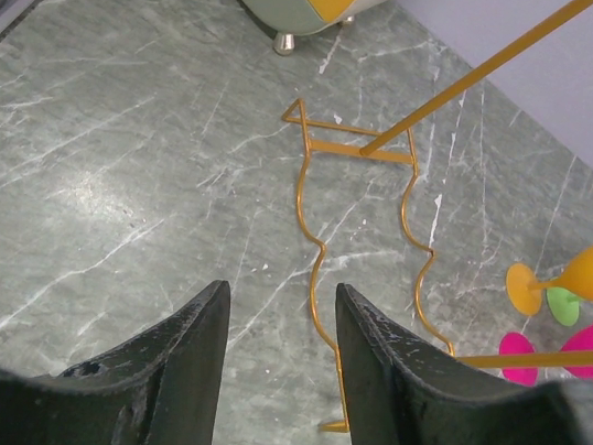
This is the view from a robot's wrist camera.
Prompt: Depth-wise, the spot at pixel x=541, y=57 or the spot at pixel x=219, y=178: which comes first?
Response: The spot at pixel x=219, y=178.

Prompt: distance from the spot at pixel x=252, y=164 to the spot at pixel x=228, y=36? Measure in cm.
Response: Approx. 16.1 centimetres.

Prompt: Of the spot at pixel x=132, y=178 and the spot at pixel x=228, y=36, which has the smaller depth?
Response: The spot at pixel x=132, y=178.

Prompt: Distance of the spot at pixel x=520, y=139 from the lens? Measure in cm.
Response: Approx. 73.0 centimetres.

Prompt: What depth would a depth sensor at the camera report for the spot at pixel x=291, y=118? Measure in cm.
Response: Approx. 50.8 centimetres.

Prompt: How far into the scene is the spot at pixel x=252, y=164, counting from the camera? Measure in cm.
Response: Approx. 46.7 centimetres.

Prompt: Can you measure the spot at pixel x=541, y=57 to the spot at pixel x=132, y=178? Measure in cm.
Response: Approx. 63.6 centimetres.

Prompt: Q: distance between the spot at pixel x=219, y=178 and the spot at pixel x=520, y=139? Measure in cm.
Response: Approx. 54.5 centimetres.

